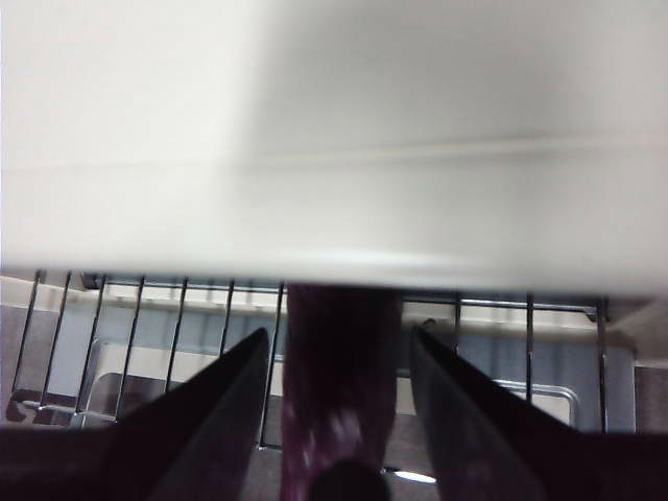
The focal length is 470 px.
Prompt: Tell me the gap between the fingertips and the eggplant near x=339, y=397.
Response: Around 0.016m.

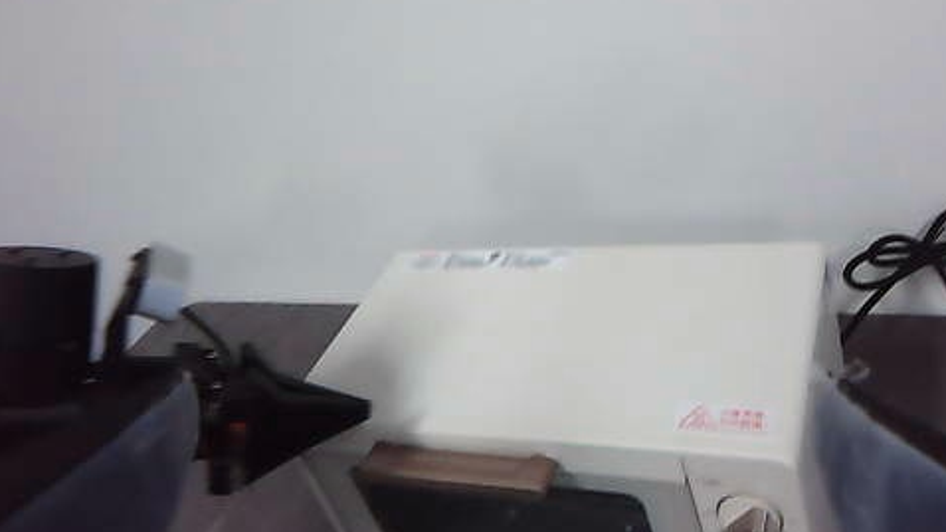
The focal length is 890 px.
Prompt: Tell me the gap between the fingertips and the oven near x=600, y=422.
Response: Around 0.425m.

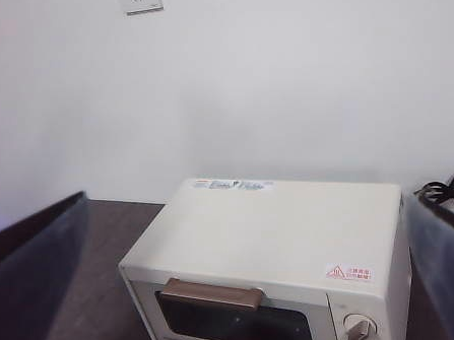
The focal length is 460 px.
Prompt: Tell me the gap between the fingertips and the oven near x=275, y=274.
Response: Around 0.450m.

